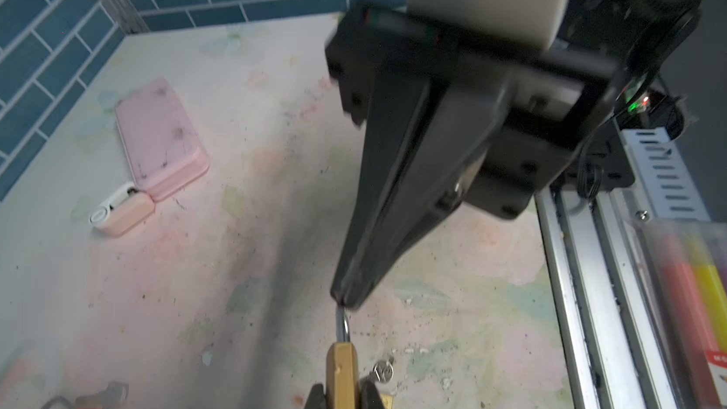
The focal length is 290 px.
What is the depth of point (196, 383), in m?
0.268
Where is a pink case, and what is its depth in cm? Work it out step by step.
Location: (165, 151)
Opposite edges: (126, 156), (190, 123)
Size in the image = √((190 − 126)² + (156 − 123)²) = 72 px
Real size ≈ 9.0 cm
Depth = focal length × real size / size in the image = 290 × 9.0 / 72 = 36.2 cm
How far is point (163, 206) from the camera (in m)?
0.374
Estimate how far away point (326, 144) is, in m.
0.377
